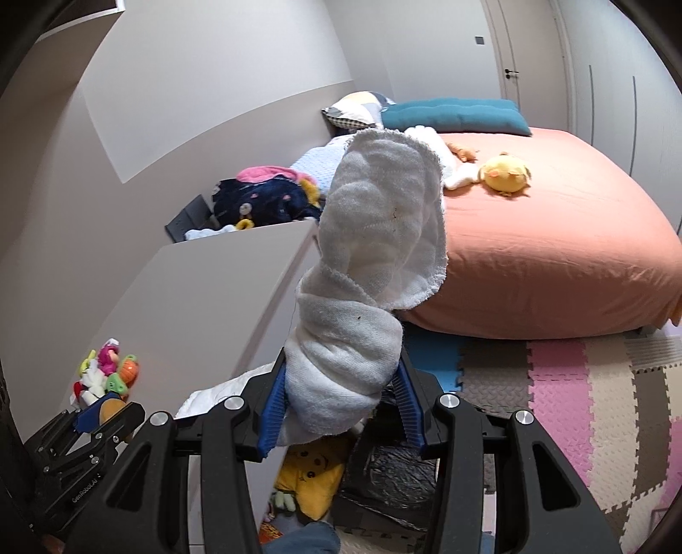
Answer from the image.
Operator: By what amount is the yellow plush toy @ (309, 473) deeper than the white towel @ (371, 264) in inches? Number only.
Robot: 23.2
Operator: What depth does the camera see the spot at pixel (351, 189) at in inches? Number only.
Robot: 3.3
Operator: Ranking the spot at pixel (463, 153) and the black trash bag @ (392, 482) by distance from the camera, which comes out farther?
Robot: spot at pixel (463, 153)
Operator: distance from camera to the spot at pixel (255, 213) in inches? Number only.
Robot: 25.1
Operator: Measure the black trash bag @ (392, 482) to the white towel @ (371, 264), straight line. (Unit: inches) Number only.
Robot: 34.2
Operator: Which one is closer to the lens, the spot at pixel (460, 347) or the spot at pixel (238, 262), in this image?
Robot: spot at pixel (238, 262)
